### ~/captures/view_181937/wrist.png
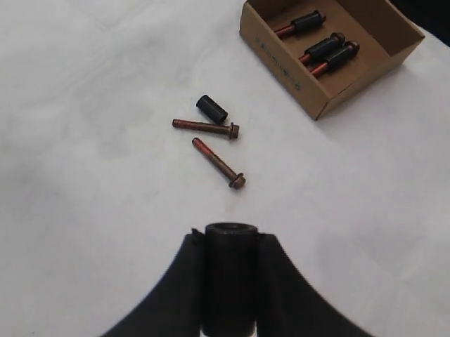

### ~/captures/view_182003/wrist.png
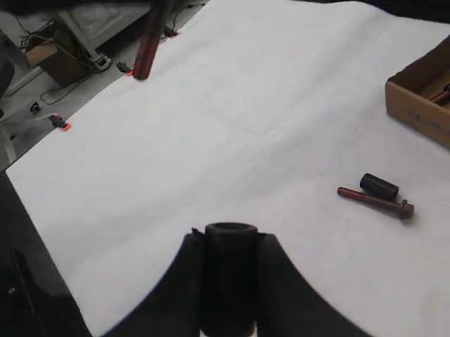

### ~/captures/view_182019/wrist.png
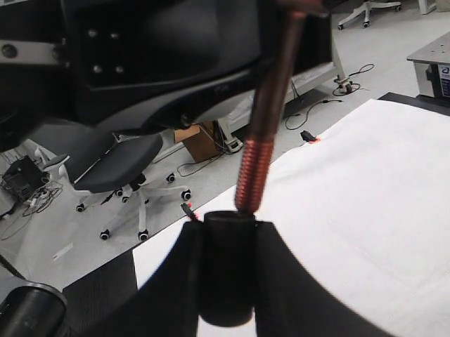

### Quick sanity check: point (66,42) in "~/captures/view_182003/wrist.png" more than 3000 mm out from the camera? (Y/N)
N.

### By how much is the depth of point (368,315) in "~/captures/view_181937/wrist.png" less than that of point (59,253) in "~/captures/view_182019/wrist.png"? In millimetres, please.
2100

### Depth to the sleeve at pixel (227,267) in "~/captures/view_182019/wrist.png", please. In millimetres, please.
106

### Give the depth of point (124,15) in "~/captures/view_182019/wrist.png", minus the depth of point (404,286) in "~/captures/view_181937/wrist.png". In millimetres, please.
-246

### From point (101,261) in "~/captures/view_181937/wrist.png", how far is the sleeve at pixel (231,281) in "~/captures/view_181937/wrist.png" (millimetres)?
263

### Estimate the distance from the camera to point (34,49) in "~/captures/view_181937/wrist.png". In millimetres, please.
396

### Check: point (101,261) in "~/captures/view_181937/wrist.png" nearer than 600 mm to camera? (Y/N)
Y.

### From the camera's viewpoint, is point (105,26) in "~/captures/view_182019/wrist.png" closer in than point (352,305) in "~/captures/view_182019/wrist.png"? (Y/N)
Y.

